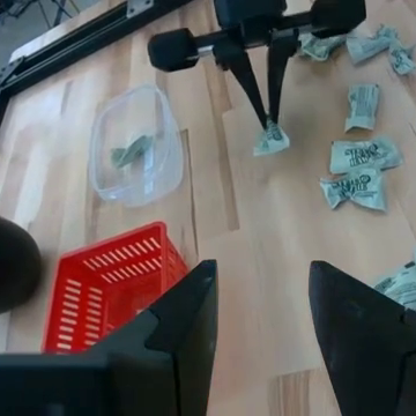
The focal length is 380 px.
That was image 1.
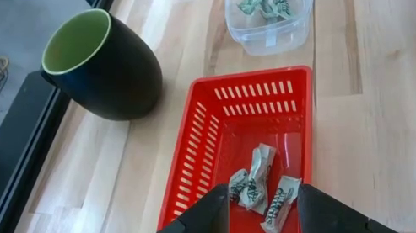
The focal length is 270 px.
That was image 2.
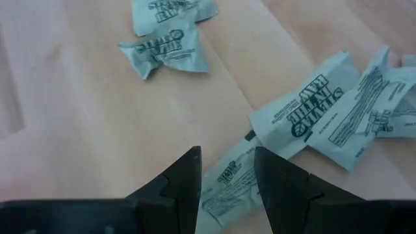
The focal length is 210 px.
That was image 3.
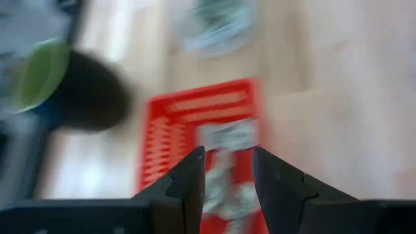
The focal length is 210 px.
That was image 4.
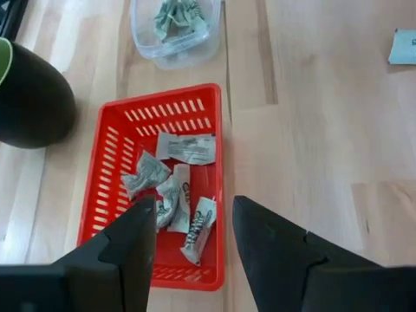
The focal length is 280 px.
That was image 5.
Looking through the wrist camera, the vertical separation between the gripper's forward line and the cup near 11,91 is 26 millimeters up.
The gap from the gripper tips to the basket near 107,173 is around 155 millimeters.
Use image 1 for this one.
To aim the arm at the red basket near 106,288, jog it 129 millimeters left and 134 millimeters down.
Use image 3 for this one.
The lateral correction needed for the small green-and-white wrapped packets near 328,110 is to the right.
